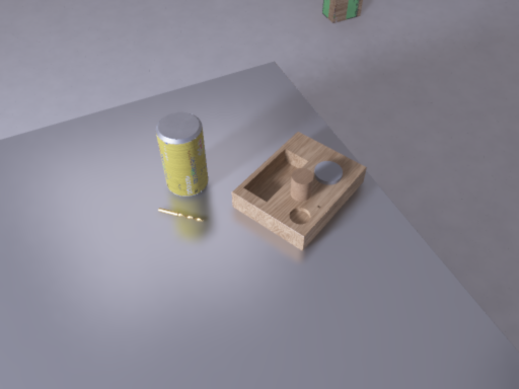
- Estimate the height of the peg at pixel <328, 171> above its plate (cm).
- approx. 0.8 cm
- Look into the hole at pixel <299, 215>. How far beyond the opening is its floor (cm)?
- approx. 0.7 cm
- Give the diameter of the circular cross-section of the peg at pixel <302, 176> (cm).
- approx. 3.1 cm
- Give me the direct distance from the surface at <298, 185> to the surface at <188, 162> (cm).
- approx. 16.3 cm
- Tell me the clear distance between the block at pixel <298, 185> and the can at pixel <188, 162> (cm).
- approx. 5.5 cm
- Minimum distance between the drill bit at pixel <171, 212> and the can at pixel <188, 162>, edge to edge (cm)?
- approx. 3.1 cm
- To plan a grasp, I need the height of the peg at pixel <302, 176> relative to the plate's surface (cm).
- approx. 3.8 cm
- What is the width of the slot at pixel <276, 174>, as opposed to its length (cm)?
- approx. 4.5 cm
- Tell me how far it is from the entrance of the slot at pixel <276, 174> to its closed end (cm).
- approx. 2.8 cm
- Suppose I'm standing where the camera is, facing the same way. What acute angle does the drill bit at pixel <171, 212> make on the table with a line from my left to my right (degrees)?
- approx. 18 deg
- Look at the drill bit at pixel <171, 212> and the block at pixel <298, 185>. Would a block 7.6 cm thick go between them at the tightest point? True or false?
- false
